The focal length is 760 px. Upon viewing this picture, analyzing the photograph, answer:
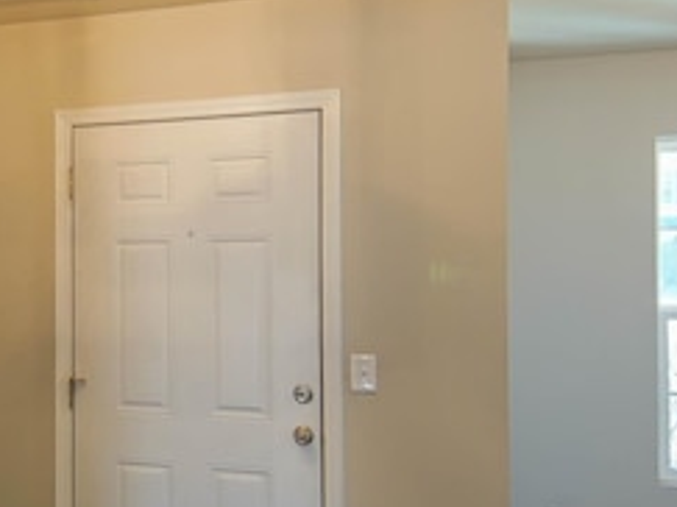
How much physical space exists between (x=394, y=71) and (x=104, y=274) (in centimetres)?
118

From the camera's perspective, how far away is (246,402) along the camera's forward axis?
2.60 metres

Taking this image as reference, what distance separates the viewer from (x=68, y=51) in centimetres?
261

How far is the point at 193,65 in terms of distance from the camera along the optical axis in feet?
8.59

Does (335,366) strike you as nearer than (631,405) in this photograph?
Yes

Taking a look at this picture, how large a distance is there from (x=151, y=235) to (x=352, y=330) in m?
0.75

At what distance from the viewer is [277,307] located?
2605 millimetres

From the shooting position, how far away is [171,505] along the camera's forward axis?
8.51 feet

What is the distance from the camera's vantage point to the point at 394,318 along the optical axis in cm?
260

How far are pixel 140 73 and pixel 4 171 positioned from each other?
62 cm

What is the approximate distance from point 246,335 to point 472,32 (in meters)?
1.20

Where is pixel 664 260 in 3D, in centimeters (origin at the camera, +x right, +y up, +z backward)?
(132, -3, -382)

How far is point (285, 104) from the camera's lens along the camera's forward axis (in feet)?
8.57

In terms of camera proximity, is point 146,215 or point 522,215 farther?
point 522,215

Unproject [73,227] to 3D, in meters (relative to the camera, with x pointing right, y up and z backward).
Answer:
(-0.94, 0.10, -2.60)

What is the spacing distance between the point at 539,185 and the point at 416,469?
1.63 m

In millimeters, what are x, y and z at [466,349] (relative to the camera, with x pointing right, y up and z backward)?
(364, -303, -2597)

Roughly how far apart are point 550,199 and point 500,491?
1562 millimetres

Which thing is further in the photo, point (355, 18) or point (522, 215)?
point (522, 215)

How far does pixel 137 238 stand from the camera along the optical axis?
261 cm

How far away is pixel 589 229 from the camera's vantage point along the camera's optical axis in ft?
12.2
